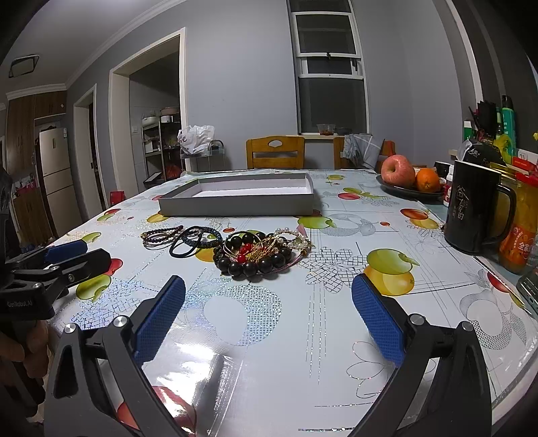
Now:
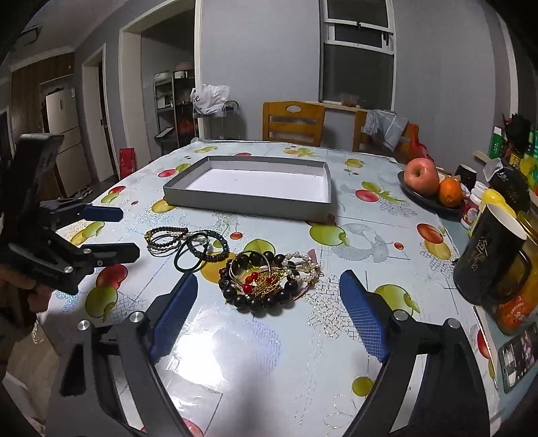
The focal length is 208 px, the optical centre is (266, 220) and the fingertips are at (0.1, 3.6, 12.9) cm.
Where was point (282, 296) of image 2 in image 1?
[277, 259]
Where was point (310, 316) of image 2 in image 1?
[308, 277]
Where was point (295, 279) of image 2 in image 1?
[287, 246]
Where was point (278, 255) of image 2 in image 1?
[269, 234]
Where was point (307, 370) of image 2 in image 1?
[313, 321]
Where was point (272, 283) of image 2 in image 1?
[265, 249]
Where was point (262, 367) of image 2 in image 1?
[263, 323]
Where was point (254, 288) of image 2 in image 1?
[248, 257]
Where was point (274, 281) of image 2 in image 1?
[267, 247]
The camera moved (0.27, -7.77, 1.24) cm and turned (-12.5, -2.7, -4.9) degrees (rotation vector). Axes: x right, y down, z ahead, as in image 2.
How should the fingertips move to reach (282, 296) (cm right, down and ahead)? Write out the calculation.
Same point in image 1: (277, 259)
Lens distortion: small
Without the rotation = (277, 259) rotated by (12.5, 2.7, 4.9) degrees = (285, 214)
Disparity in y = 214 - 296 = -82 px
Pixels from centre = 214 - 220 = -6 px
Depth = (focal length * move down - pixels from centre * move ahead) / disparity = (208 * (-7.77) - (-6) * 1.24) / (-82) = (-1616.16 - (-7.44)) / (-82) = -1608.72 / (-82) = 19.6 cm
Right of the camera: about 1.6 cm
Down from the camera: about 7.6 cm
Offset = (right, down, depth) - fingertips = (1.6, 7.6, 19.6) - (0.1, 3.6, 12.9) = (1.5, 4.0, 6.7) cm
Between the fingers? no
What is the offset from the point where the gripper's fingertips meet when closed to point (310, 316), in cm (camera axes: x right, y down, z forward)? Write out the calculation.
Same point in image 1: (308, 277)
Lens distortion: too large to triangulate
Estimated depth: about 18.3 cm
Right of the camera: about 4.2 cm
Down from the camera: about 9.4 cm
Offset = (right, down, depth) - fingertips = (4.2, 9.4, 18.3) - (0.1, 3.6, 12.9) = (4.1, 5.8, 5.4) cm
Between the fingers? no
